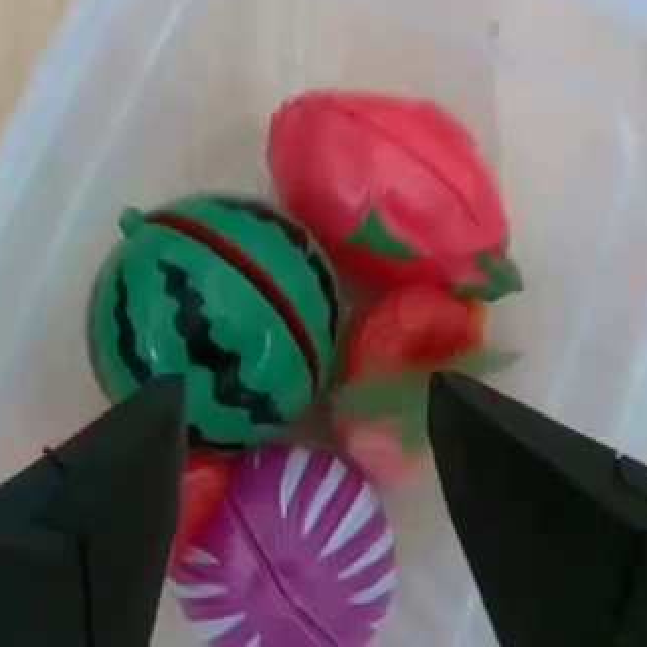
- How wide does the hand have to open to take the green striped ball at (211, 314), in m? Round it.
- I'd say 0.06 metres.
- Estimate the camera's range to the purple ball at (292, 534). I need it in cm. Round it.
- 15 centimetres.
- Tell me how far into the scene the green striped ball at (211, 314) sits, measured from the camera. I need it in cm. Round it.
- Looks like 14 centimetres.
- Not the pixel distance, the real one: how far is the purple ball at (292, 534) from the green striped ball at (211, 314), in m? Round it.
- I'd say 0.05 metres.
